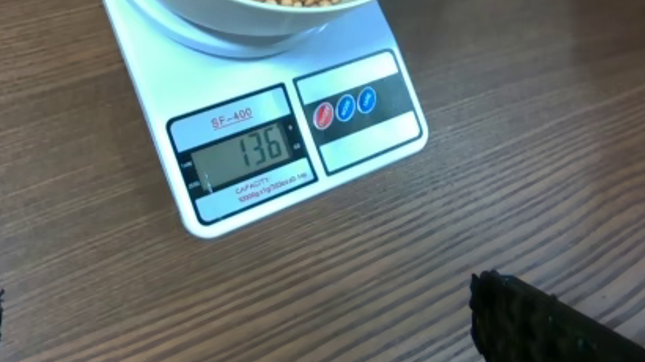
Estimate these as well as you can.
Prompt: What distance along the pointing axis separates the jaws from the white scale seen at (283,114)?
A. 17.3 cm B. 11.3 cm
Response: A

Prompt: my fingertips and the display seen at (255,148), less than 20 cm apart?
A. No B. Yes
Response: B

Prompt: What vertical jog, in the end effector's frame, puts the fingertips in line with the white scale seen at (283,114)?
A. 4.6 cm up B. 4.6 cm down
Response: B

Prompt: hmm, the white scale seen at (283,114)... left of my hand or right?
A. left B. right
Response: B

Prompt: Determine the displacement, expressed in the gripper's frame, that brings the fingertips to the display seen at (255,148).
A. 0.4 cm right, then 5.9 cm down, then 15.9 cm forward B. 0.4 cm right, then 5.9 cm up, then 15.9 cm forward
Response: A

